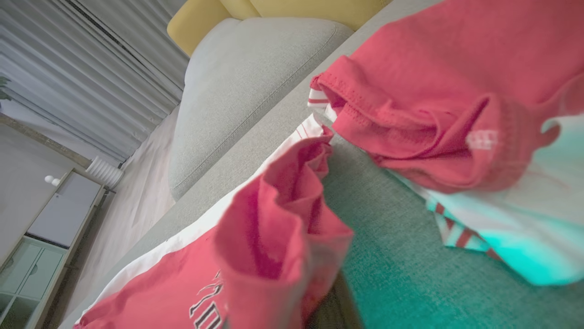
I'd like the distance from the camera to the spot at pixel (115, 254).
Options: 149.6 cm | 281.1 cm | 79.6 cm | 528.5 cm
149.6 cm
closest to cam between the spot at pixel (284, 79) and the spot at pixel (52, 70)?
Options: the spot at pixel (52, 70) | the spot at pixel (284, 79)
the spot at pixel (284, 79)
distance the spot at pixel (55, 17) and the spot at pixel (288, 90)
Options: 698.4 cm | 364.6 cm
364.6 cm
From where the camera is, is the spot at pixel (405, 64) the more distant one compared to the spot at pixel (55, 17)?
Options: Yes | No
No
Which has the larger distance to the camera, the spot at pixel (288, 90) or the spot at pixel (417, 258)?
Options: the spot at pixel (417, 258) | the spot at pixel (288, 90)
the spot at pixel (288, 90)
